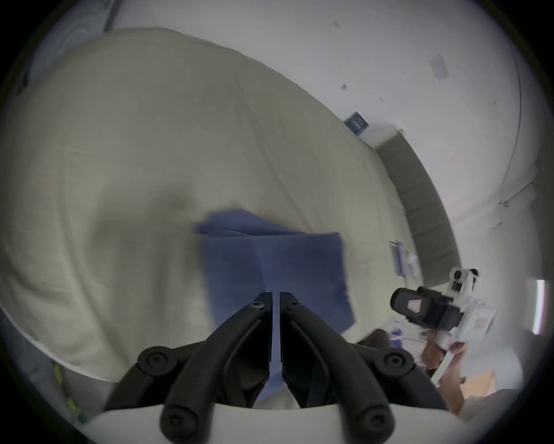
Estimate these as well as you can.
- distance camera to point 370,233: 15.5in.
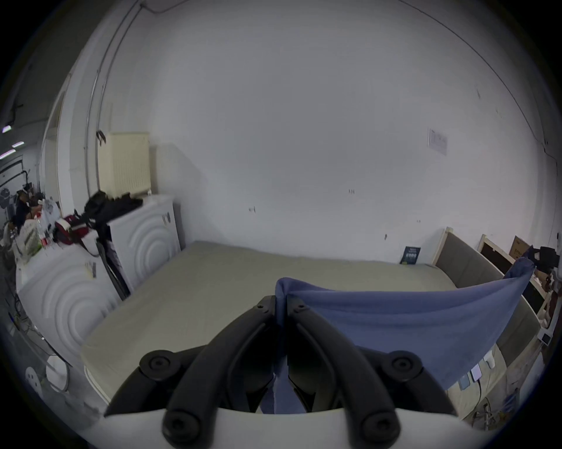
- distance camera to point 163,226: 37.4in.
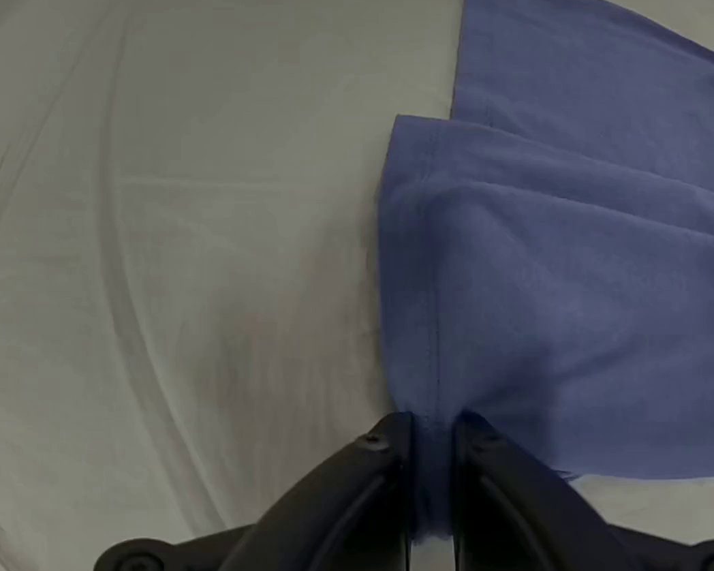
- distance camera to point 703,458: 4.8in.
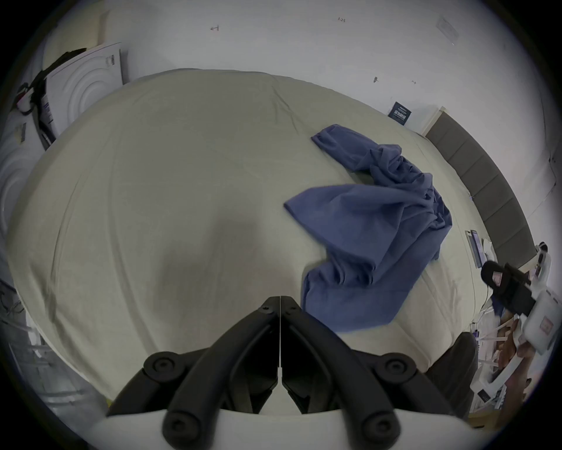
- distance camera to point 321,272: 6.6in.
